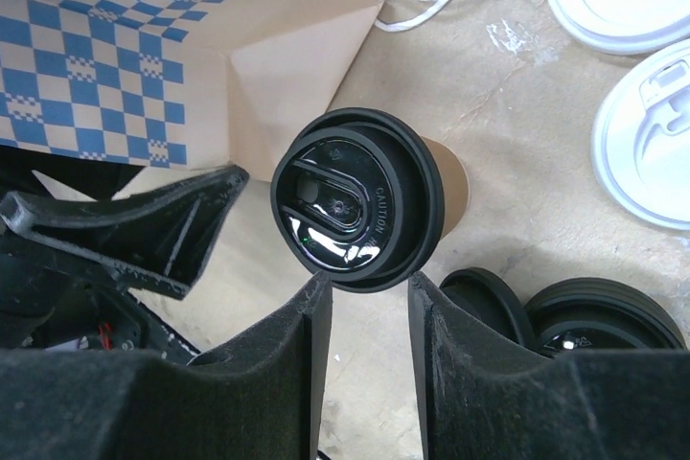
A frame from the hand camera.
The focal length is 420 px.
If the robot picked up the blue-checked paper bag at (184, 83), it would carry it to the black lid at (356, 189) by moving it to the right in the frame.
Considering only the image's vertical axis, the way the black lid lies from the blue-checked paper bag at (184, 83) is down.
